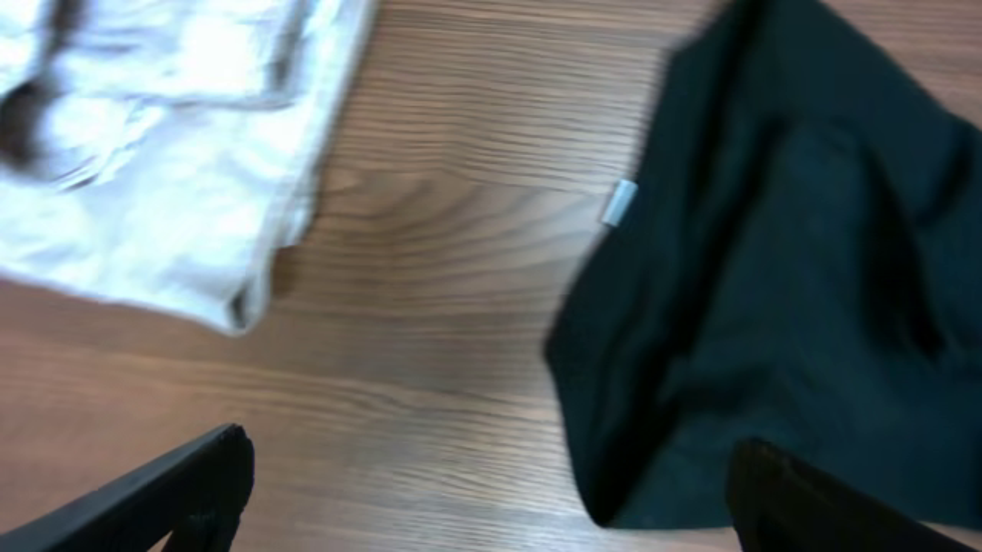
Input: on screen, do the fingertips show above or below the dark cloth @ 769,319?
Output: below
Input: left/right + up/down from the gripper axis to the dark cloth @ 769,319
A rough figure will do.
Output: right: 0.16 metres, down: 0.07 metres
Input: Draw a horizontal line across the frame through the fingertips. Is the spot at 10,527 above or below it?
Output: below
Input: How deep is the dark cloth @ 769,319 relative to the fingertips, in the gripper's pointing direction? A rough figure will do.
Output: about 0.17 metres
